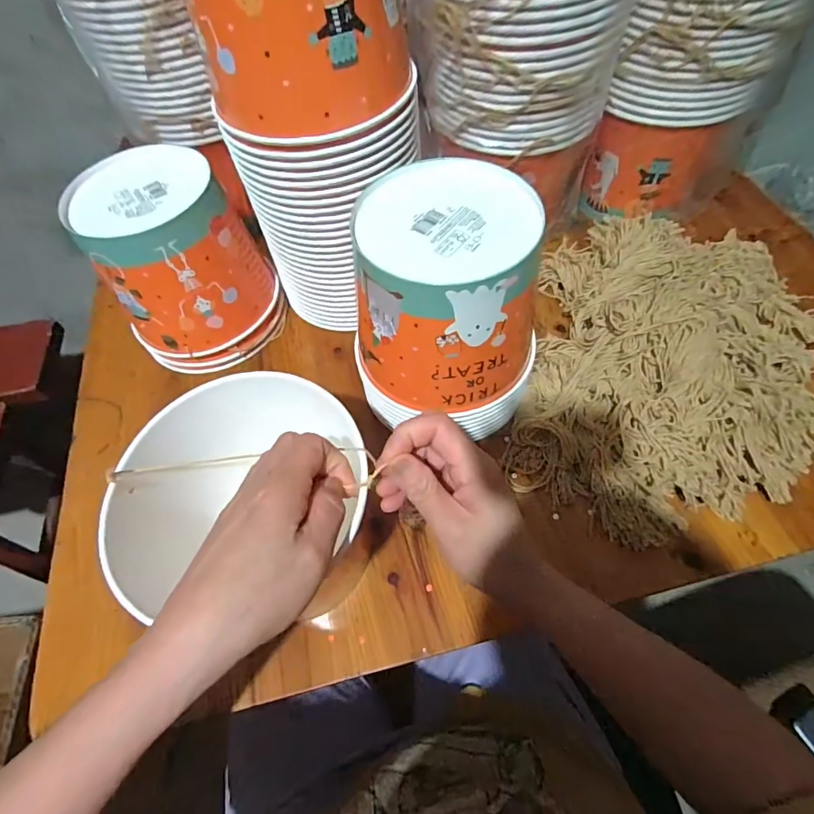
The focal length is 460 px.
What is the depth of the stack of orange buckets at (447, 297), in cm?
38.6
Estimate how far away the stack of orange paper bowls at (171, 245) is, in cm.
45.9
